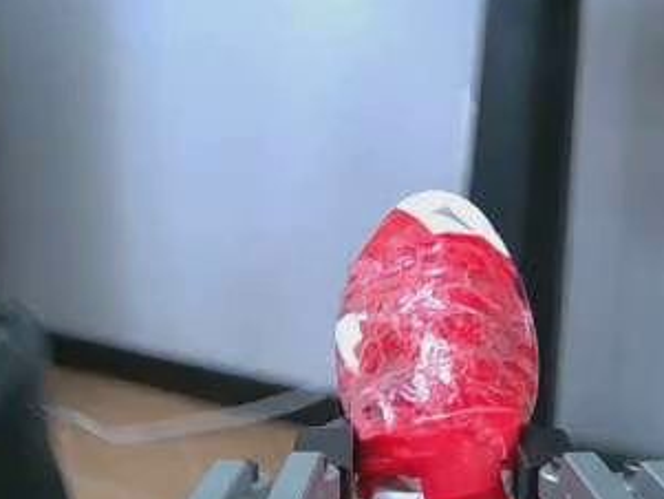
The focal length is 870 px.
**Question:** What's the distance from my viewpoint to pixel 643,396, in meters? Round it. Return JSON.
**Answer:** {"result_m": 0.89}

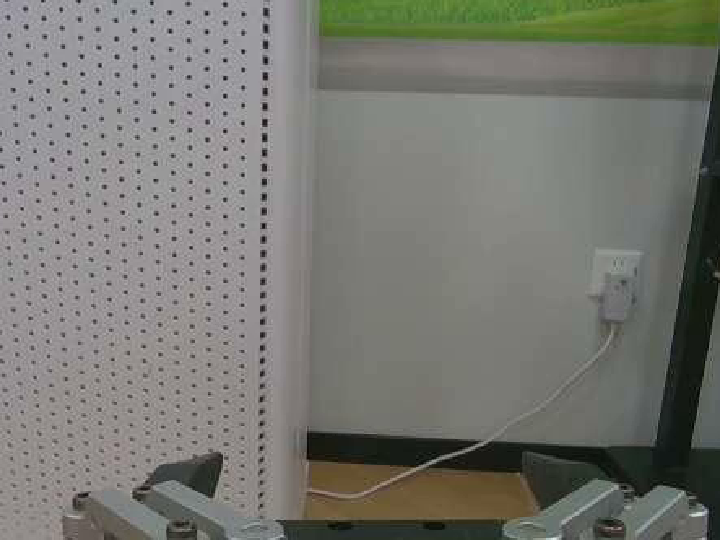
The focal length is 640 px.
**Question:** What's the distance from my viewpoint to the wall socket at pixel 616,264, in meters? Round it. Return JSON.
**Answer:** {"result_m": 1.14}

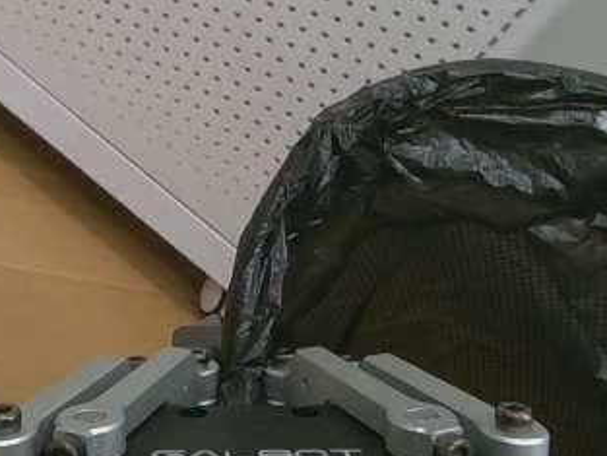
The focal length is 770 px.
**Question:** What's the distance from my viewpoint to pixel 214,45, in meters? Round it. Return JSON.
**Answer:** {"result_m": 0.63}

